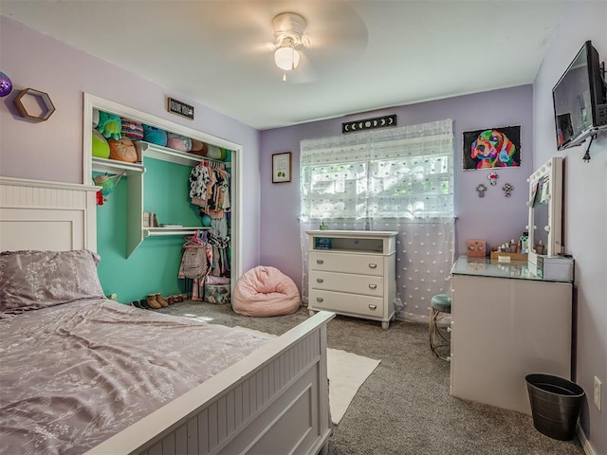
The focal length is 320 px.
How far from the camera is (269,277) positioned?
4105 millimetres

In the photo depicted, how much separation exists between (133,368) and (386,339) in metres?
2.39

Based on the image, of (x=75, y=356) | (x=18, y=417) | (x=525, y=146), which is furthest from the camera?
(x=525, y=146)

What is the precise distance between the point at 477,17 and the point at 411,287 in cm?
249

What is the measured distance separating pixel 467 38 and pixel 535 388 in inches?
90.0

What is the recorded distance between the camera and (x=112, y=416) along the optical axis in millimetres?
834

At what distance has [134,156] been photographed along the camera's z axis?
138 inches

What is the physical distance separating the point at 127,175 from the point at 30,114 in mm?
1637

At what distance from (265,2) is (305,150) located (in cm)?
230

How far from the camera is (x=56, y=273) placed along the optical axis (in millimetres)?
1894

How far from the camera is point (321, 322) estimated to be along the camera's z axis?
1.42 meters

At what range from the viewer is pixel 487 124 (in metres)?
3.15

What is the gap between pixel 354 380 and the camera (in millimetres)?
2207

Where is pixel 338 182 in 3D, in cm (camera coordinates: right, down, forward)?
(43, -56, 393)

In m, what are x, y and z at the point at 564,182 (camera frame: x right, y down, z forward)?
(1.62, -0.28, 1.96)

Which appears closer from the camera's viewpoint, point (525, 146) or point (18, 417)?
point (18, 417)

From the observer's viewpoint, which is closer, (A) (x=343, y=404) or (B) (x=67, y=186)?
(A) (x=343, y=404)

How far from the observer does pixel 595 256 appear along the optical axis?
1484 mm

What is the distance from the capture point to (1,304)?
5.48ft

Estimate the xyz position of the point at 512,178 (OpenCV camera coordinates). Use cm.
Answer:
(202, -47, 305)

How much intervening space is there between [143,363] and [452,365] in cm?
180

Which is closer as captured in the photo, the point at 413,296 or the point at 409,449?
the point at 409,449

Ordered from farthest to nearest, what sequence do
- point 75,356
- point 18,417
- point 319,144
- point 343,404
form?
1. point 319,144
2. point 343,404
3. point 75,356
4. point 18,417
